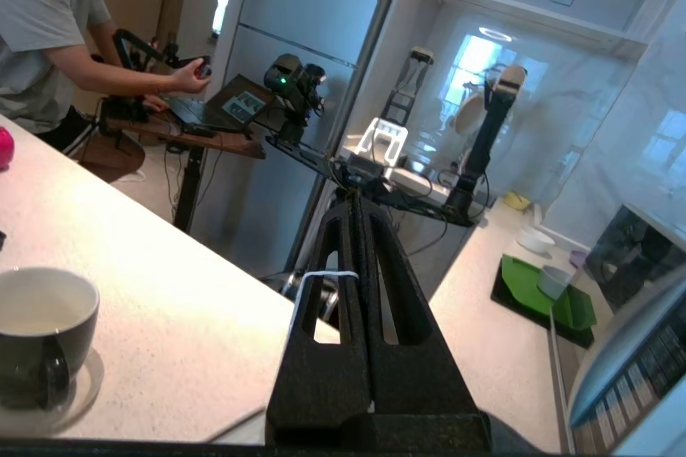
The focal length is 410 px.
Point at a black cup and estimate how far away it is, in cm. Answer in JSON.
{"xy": [32, 308], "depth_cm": 34.3}
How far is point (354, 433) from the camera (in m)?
0.064
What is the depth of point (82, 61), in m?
1.142
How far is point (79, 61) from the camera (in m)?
1.138
